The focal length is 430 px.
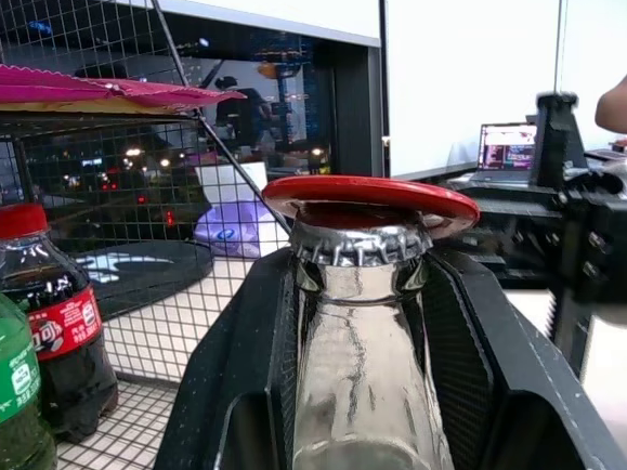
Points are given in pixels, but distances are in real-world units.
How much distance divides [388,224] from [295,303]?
23 millimetres

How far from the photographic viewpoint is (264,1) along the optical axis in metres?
0.977

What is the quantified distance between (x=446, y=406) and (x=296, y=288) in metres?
0.034

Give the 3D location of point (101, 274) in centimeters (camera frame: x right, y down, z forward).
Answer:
(-26.0, 4.8, 52.9)

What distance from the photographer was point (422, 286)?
78 millimetres

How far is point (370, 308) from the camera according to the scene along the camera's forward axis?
7.3cm

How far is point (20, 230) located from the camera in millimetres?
258

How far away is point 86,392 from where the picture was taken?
28.8 cm

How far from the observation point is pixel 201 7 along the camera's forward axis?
81.5cm

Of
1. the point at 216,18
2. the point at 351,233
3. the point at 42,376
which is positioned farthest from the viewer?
the point at 216,18

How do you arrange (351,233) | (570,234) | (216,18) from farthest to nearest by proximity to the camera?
1. (216,18)
2. (570,234)
3. (351,233)

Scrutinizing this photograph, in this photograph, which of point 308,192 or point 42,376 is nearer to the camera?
point 308,192

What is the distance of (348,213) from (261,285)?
0.80 inches

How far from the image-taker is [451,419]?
2.89 inches

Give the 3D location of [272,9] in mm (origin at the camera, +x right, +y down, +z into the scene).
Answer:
(-96, -533, 997)

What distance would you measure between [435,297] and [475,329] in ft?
0.049

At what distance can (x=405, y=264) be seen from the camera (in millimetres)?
72

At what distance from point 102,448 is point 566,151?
1.039ft

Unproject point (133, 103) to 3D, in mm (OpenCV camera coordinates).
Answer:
(-81, -60, 194)

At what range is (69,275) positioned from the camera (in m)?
0.278

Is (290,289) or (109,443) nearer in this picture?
(290,289)

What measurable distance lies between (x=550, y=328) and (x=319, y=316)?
0.115 metres

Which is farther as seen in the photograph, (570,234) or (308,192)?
(570,234)
